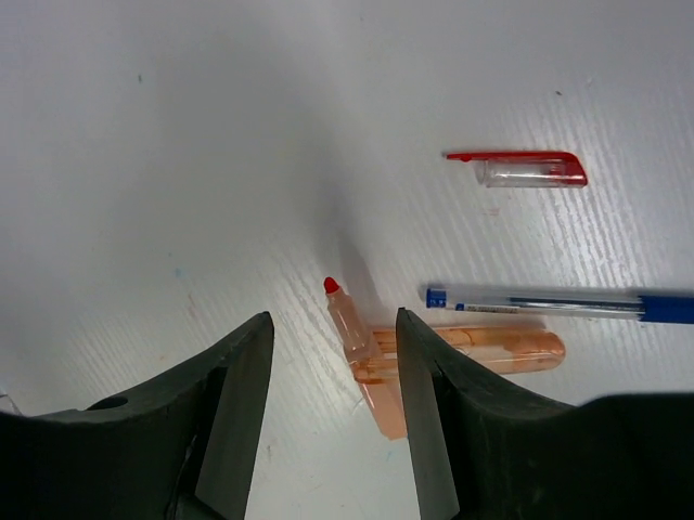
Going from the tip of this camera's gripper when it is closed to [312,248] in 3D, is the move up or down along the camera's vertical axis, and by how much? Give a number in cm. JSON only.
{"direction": "up", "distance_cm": 2.5}

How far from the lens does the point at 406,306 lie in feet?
0.604

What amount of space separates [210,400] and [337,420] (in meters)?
0.137

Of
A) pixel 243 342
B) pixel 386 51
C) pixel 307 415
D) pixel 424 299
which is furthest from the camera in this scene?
pixel 307 415

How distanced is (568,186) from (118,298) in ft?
0.667

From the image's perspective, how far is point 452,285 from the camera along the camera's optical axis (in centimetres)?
17.8

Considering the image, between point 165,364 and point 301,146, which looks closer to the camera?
point 301,146

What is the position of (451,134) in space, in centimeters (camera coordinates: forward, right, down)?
(16.1, 3.9, -4.8)

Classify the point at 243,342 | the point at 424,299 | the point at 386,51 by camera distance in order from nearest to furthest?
the point at 243,342 → the point at 386,51 → the point at 424,299

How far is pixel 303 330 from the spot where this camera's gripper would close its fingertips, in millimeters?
50

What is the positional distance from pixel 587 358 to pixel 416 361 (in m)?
0.117

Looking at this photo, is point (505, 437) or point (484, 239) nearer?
point (505, 437)

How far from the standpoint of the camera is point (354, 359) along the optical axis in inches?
7.52

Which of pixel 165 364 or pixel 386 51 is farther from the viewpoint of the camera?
pixel 165 364

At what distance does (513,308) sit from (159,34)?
178 millimetres

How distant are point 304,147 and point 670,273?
0.151 m

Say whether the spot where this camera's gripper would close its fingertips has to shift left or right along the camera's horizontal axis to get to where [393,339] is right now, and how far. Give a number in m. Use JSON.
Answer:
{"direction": "right", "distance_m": 0.024}

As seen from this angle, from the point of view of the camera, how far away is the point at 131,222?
191 millimetres

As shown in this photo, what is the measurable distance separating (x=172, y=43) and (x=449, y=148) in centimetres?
11.5

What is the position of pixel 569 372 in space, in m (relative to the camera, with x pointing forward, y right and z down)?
(0.183, 0.095, 0.047)

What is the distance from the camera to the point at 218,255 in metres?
0.189

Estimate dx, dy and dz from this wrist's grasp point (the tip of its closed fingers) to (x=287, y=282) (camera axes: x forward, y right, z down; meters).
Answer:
(0.040, -0.022, -0.011)

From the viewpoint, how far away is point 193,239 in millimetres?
189

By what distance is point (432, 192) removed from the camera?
168mm

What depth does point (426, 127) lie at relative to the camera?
16.1 cm

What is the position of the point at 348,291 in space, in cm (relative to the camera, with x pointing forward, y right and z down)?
(18.6, 0.0, 1.2)

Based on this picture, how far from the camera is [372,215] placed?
6.87 inches
